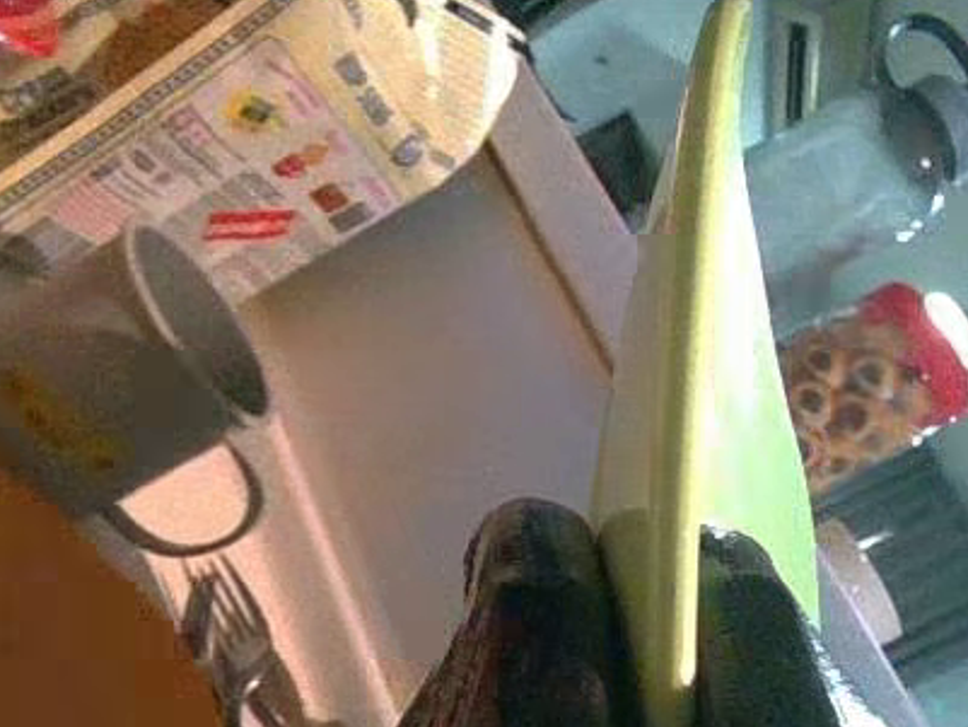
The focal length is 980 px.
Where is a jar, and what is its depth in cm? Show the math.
Location: (860, 382)
Endpoints: (839, 313), (911, 447)
Apparent span = √((911 − 839)² + (447 − 313)²) = 152 px
Physical span ≈ 9.5 cm
Distance = focal length × physical span / apparent span = 980 × 9.5 / 152 = 61.2 cm
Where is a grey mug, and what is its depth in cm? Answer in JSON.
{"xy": [112, 406], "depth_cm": 31.6}
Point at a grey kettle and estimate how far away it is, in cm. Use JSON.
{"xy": [920, 119], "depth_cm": 59.3}
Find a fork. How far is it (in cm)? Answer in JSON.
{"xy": [230, 662], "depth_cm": 38.9}
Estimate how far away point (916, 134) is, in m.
0.592
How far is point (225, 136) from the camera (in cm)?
39.2
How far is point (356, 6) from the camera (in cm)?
38.3
